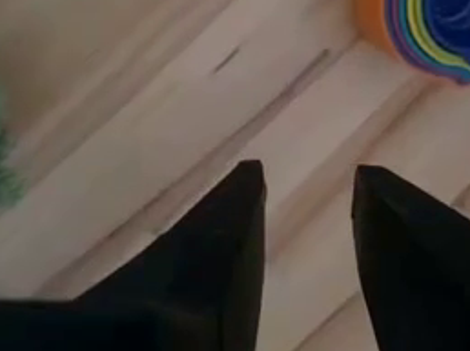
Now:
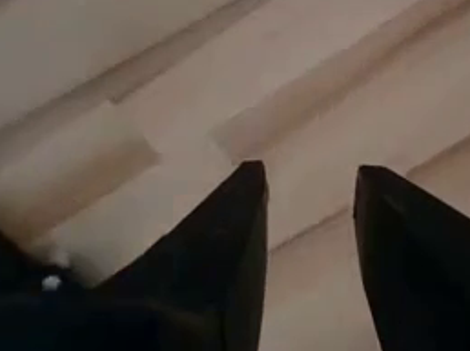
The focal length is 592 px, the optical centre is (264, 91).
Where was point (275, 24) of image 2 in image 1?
[275, 141]
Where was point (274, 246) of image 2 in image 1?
[306, 334]
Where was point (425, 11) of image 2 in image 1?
[390, 109]
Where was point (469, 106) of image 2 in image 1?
[443, 178]
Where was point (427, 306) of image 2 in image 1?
on the gripper
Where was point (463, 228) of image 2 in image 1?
on the gripper
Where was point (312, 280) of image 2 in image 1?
out of view
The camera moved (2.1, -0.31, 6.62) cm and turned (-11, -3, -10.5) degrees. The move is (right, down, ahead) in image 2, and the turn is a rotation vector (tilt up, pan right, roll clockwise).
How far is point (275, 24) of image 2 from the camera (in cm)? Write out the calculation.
Match in image 1: (275, 141)
Lens distortion: small
With the camera's turn undone = (275, 141) rotated by (11, 3, 10.5) degrees = (307, 32)
Disparity in x = 307 − 275 = 32 px
Pixels from centre = 307 − 264 = 43 px
Depth = (focal length × move right − pixels from centre × move ahead) ÷ disparity = (592 × 2.1 − 43 × 6.62) ÷ 32 = (1243.2 − 284.66) ÷ 32 = 958.54 ÷ 32 = 30.0 cm
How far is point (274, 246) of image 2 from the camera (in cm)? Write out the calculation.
Match in image 1: (306, 334)
Lens distortion: small
With the camera's turn undone = (306, 334) rotated by (11, 3, 10.5) degrees = (301, 217)
Disparity in y = 217 − 246 = -29 px
Pixels from centre = 217 − 91 = 126 px
Depth = (focal length × move down − pixels from centre × move ahead) ÷ disparity = (592 × (-0.31) − 126 × 6.62) ÷ (-29) = (-183.52 − 834.12) ÷ (-29) = -1017.64 ÷ (-29) = 35.1 cm
